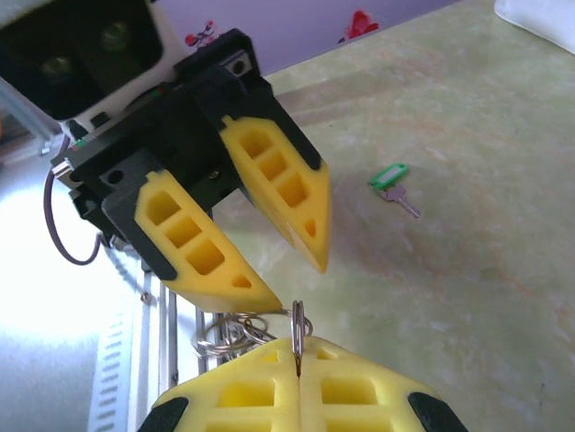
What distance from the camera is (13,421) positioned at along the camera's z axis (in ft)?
1.147

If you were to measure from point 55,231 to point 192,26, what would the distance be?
17.10 inches

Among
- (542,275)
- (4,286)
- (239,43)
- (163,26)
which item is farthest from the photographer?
(4,286)

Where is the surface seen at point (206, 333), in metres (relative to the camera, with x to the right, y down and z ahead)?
(-0.079, 0.113, 0.345)

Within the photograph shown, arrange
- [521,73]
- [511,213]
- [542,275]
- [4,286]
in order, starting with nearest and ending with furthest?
1. [542,275]
2. [511,213]
3. [521,73]
4. [4,286]

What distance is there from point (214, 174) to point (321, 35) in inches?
23.14

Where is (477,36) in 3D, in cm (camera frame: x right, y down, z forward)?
(27.4, -26.0, 51.0)

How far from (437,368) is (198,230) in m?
0.234

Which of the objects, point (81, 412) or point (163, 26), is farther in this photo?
point (81, 412)

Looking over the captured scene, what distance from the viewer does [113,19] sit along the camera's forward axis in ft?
0.333

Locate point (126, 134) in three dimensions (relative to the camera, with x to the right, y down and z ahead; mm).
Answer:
(-61, -31, 135)

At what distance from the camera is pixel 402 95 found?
47.6 centimetres

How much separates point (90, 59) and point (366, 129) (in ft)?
1.271

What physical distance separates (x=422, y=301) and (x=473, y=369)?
63mm

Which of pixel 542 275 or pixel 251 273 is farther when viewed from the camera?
pixel 542 275

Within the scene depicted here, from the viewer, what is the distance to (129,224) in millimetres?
125

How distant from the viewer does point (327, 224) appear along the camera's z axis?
131 millimetres

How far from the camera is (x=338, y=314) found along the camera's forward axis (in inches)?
12.59

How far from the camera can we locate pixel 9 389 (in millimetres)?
373

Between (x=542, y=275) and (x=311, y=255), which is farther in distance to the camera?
(x=542, y=275)

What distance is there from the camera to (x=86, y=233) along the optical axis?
485 millimetres

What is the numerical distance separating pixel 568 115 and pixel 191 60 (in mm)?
417

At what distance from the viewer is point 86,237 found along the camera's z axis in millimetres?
481
